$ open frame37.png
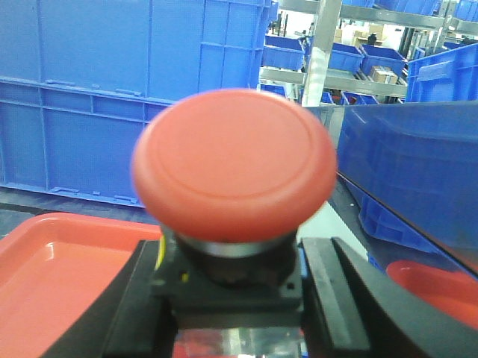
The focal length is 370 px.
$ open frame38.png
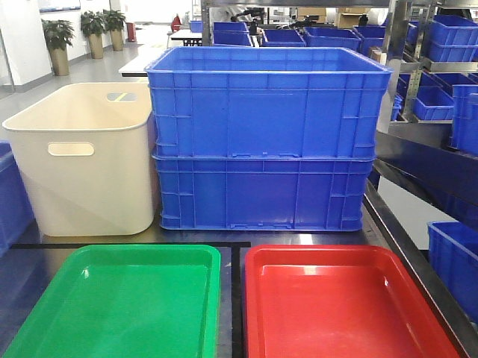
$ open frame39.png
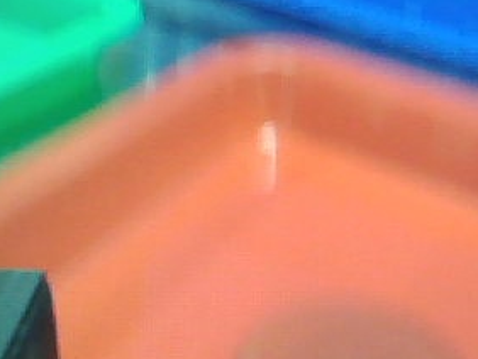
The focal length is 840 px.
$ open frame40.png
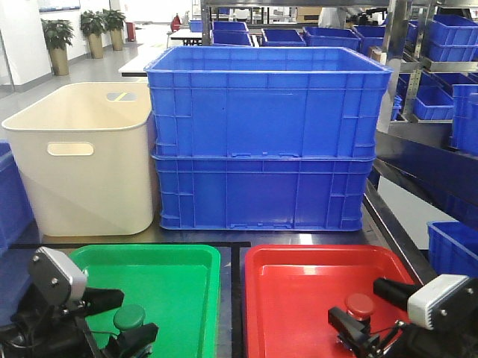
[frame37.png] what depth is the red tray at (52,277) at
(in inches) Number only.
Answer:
15.5
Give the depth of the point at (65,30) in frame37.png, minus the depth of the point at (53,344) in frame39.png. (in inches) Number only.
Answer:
13.7
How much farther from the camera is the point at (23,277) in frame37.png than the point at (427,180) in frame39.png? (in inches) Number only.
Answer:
3.3
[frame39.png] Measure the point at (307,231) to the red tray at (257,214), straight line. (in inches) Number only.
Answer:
0.8
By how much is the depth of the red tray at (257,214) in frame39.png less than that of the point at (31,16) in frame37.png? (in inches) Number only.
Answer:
6.3
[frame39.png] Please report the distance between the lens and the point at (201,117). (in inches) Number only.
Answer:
11.2
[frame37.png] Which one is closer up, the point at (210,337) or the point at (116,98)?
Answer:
point at (210,337)
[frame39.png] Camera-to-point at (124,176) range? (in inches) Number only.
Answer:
10.3
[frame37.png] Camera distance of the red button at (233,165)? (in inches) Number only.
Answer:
3.0
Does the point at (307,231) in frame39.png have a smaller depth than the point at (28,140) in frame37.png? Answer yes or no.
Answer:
Yes
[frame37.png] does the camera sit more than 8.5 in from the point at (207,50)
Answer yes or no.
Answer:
Yes
